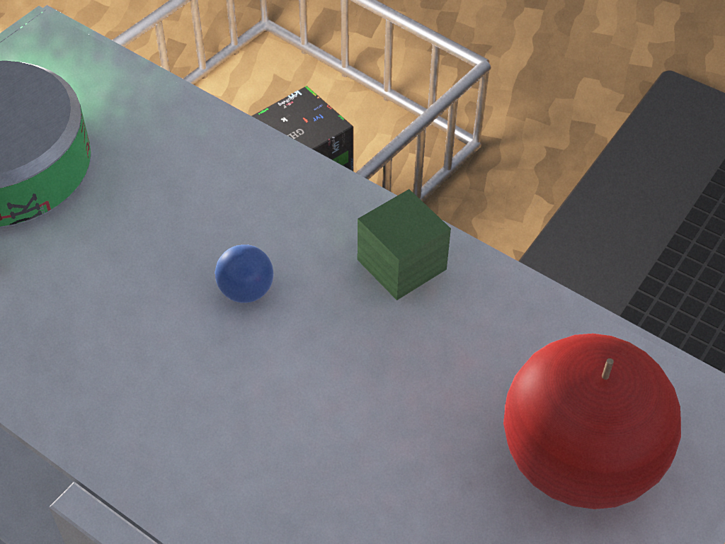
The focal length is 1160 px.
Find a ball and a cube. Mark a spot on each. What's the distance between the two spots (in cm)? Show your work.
Ball: pixel (244, 273), depth ≈ 50.3 cm
Cube: pixel (403, 244), depth ≈ 50.5 cm
Difference across the image ≈ 7.0 cm
Depth difference = 50.5 - 50.3 = 0.2 cm
Straight-line distance = √(difference across the image² + depth difference²) = √(7.0² + 0.2²) = 7.0 cm
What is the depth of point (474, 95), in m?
1.156
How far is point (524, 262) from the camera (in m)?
1.011
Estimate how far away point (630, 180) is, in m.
1.071
